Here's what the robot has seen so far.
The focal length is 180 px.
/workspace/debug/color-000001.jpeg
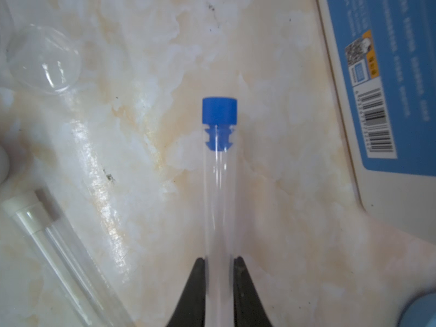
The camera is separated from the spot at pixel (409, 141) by 10.2 centimeters.
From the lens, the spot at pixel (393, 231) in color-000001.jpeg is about 16.5 centimeters away.
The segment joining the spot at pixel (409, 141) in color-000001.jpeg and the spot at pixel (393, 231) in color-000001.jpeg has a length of 10.7 centimeters.
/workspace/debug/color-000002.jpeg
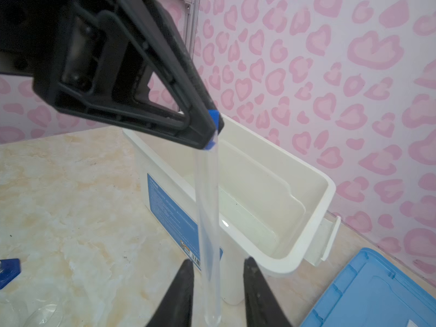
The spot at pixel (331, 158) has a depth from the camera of 51.9 centimeters.
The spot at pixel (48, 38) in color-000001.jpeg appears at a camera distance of 11.2 centimeters.
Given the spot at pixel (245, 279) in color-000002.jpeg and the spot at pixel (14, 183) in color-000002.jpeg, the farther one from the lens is the spot at pixel (14, 183) in color-000002.jpeg.
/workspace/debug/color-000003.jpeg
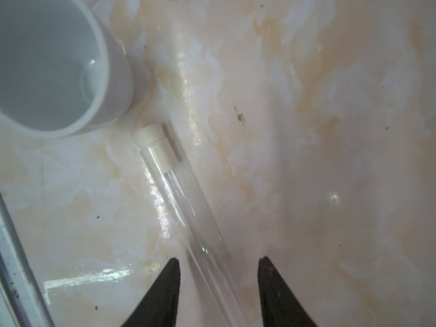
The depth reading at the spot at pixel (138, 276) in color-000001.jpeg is 12.7 centimeters.
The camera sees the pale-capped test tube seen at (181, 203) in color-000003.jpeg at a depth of 10.4 centimeters.
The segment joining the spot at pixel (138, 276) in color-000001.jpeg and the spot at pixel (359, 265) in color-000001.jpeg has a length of 18.2 centimeters.
